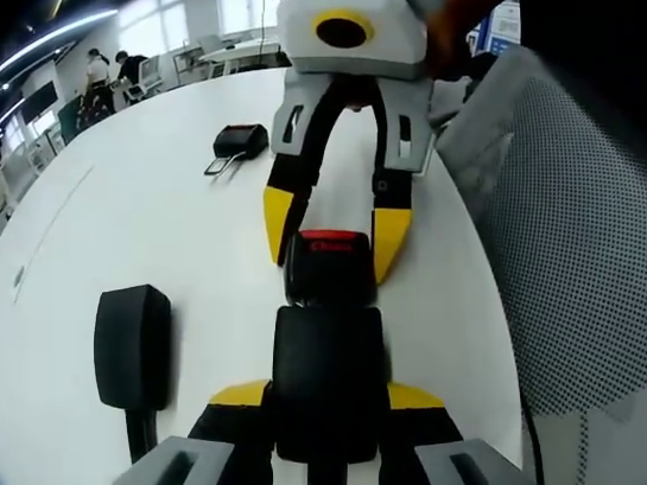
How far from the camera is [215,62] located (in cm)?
160.0

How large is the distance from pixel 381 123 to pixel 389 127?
0.018 m

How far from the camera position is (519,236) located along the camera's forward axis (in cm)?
15.4

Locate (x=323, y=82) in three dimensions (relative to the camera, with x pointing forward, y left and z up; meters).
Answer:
(0.136, 0.000, 0.102)

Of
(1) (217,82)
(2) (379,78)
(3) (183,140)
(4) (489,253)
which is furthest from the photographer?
(1) (217,82)

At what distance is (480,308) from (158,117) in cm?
59.6

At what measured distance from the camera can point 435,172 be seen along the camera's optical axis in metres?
0.232

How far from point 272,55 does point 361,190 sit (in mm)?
2777

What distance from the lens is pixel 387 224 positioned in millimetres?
138

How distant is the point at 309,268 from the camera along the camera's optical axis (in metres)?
0.134

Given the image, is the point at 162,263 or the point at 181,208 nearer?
the point at 162,263

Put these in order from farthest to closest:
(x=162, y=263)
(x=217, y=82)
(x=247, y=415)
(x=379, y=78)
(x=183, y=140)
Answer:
(x=217, y=82), (x=183, y=140), (x=162, y=263), (x=379, y=78), (x=247, y=415)

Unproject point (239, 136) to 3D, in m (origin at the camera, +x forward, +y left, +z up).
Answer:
(0.234, 0.086, 0.111)

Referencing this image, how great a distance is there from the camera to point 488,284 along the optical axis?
0.497ft

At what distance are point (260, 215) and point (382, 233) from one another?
0.099 meters

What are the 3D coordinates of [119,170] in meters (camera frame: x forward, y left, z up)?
(0.268, 0.298, 0.115)

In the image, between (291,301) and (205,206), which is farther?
(205,206)

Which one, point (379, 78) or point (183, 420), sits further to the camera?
point (379, 78)

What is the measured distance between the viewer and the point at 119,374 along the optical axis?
88 millimetres

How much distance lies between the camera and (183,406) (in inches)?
4.01

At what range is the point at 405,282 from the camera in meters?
0.153

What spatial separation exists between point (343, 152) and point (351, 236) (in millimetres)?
140

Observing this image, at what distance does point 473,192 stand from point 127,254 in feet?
1.090
